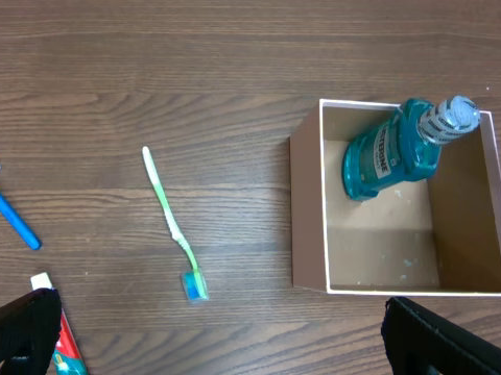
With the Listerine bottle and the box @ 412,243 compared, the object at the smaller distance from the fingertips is the Listerine bottle.
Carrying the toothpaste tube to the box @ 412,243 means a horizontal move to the right in the frame.
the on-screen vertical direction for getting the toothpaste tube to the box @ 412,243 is up
